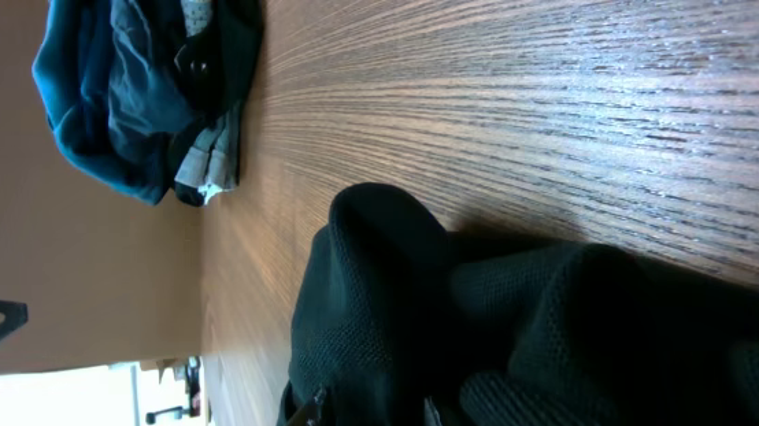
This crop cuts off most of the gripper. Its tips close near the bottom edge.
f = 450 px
What's the fingertip-to-target distance if the target is the garment @ (635,376)? Answer: 4.8cm, roughly.
